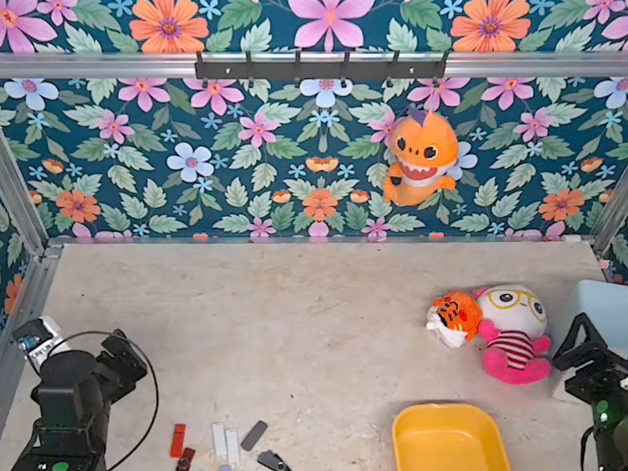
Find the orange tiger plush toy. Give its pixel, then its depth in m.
(453, 317), 1.027 m
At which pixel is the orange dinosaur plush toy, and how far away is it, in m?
(424, 151), 0.983 m
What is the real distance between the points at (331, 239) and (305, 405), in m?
0.414
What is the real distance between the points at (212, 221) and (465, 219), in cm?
52.9
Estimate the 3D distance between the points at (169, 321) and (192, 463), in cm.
28.4
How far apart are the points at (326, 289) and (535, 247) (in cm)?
45.7
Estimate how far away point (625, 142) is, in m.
1.084
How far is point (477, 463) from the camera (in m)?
0.921
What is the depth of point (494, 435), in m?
0.891
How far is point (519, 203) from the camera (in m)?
1.199
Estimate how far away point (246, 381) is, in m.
1.026
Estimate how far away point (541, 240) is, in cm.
125.2
